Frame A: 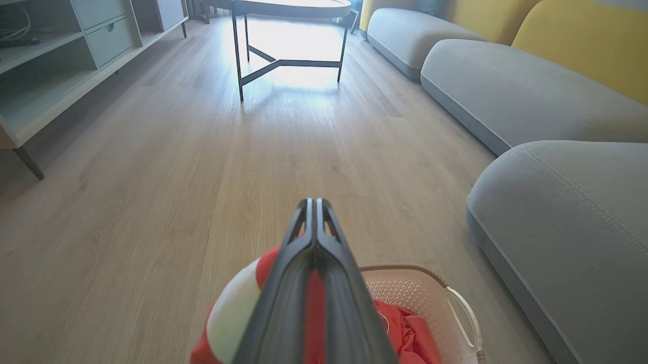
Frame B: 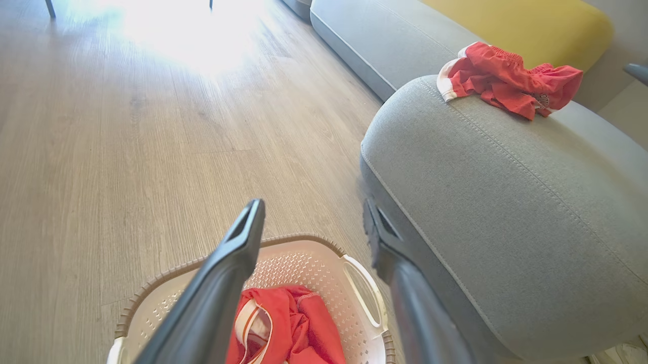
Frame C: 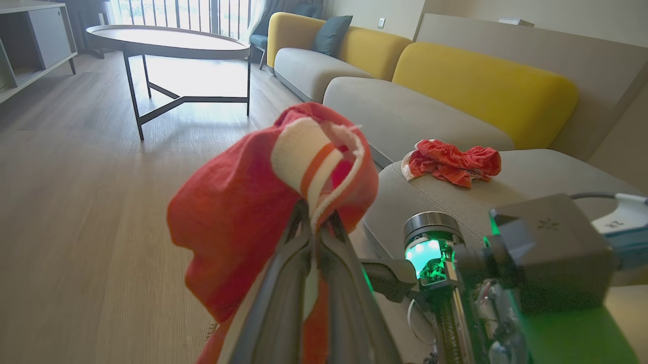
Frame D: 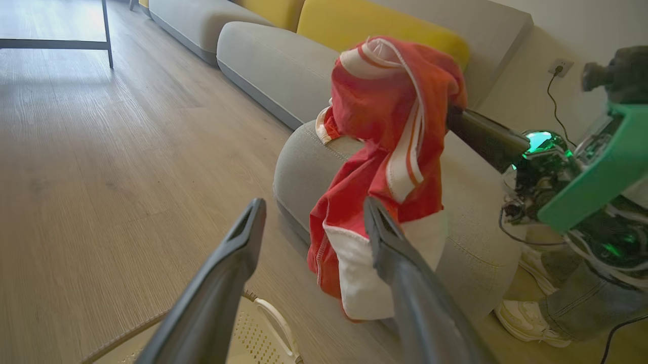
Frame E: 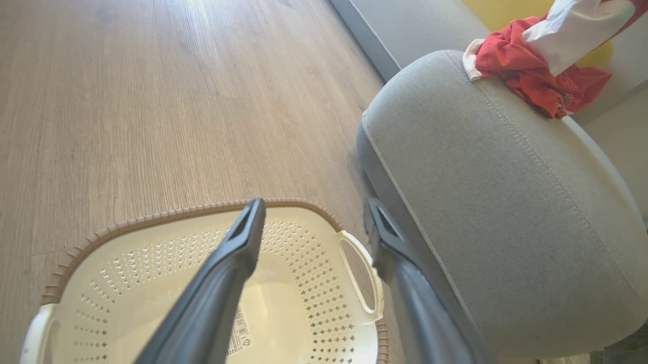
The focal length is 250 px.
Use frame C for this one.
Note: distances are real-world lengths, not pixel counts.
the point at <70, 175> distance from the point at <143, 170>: 10.1 inches
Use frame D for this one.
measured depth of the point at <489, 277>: 16.4 inches
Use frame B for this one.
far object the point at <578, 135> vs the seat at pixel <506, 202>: the point at <578, 135>
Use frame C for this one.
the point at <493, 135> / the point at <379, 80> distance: 35.1 inches
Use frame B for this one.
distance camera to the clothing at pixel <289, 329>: 13.6 inches
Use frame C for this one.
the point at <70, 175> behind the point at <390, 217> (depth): 9.2 inches
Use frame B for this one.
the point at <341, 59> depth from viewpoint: 54.4 inches
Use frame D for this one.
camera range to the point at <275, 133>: 48.6 inches
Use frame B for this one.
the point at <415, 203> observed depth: 20.6 inches
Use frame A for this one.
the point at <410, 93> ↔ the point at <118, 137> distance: 64.2 inches
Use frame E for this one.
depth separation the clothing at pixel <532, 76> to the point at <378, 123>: 5.9 inches
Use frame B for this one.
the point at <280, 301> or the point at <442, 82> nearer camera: the point at <280, 301>
